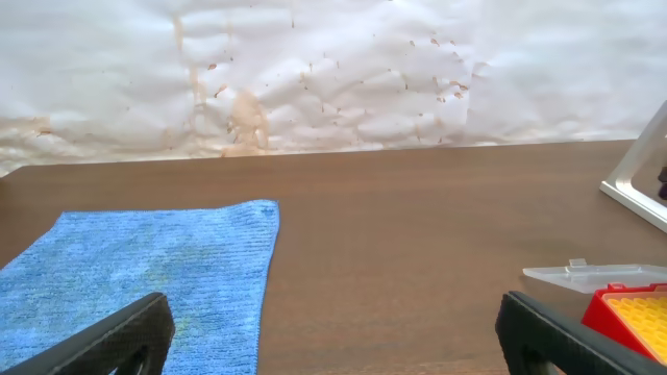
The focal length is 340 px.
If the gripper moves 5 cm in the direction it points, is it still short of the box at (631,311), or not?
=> Yes.
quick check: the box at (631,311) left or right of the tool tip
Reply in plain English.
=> For the box at (631,311), it's right.
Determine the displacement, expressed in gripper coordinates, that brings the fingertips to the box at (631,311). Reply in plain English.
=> The gripper should go 20.6 cm to the right, 10.8 cm down and 11.5 cm forward.
